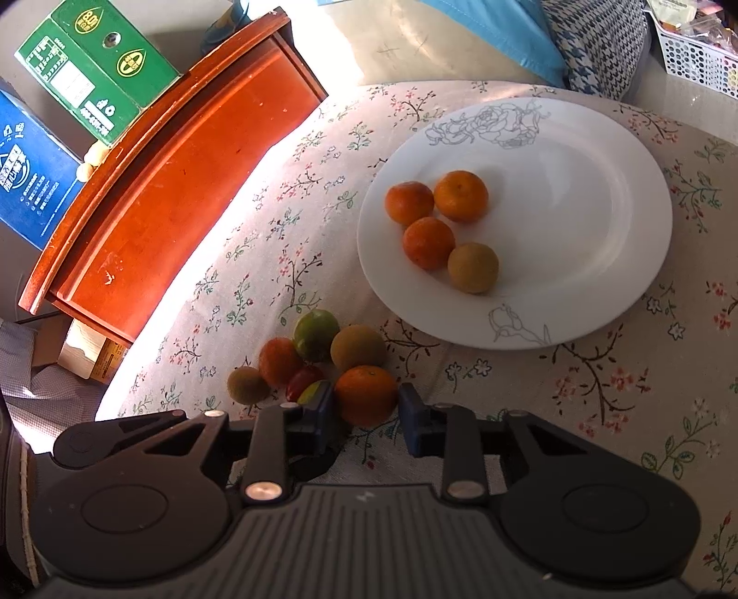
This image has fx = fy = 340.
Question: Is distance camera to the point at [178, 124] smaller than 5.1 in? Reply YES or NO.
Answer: NO

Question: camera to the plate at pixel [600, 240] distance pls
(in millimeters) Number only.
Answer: 150

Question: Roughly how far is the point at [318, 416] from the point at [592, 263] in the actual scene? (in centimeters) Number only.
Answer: 15

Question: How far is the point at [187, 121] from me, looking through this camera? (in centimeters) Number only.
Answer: 32

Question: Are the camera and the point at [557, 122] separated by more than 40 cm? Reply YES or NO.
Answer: NO

